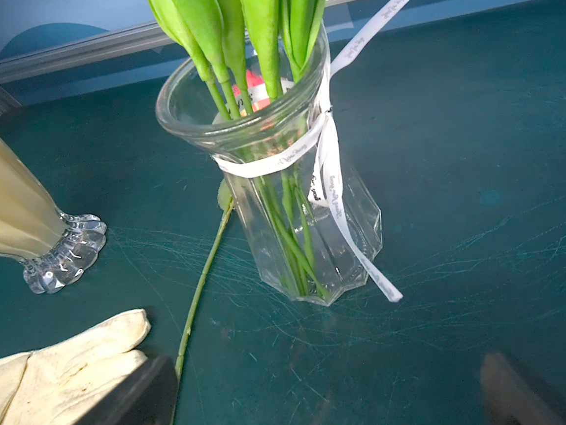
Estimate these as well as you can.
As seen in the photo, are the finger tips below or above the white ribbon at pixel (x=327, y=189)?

below

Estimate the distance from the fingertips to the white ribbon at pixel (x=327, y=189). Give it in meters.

0.115

